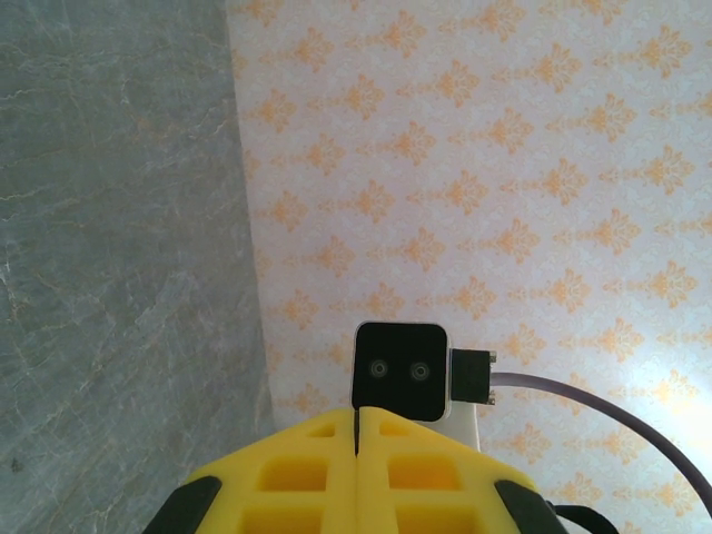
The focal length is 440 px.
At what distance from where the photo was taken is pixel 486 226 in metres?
0.59

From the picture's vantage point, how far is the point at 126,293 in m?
0.33

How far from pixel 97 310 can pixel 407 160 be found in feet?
1.40

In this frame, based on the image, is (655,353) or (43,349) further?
(655,353)

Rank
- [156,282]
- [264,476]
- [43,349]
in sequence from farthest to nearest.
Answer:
[156,282]
[43,349]
[264,476]

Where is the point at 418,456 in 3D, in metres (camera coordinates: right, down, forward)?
(0.011, 0.031, 0.071)

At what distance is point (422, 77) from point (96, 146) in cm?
42.0

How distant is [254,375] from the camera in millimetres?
544

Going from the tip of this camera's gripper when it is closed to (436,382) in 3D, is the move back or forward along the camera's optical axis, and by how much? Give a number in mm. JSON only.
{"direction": "forward", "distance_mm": 89}

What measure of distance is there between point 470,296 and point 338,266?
187 mm

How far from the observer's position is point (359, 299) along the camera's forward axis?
0.63m

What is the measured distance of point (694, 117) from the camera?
0.53m

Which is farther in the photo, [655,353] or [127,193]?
[655,353]

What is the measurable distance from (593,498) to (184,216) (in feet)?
2.18

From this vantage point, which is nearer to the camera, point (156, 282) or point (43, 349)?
point (43, 349)

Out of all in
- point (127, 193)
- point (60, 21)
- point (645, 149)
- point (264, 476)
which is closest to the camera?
point (264, 476)

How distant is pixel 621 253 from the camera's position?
0.56 m

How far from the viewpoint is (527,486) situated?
2.42 inches

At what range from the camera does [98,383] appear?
295 millimetres

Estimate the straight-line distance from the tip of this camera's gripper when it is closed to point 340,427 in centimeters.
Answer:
1.4

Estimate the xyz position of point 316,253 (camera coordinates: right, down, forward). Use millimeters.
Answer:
(-49, -21, 629)

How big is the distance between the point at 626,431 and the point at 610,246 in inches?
10.26

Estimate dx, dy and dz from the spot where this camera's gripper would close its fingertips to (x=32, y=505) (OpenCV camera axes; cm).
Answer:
(-17.8, 9.7, 14.8)

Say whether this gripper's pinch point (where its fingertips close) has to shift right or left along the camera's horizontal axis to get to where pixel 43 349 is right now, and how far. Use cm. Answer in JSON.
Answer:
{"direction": "left", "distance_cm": 18.2}

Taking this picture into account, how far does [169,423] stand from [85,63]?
0.28 m

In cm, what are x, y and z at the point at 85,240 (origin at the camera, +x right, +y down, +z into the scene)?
(-17.9, -1.8, 29.3)

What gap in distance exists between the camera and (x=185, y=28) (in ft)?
1.46
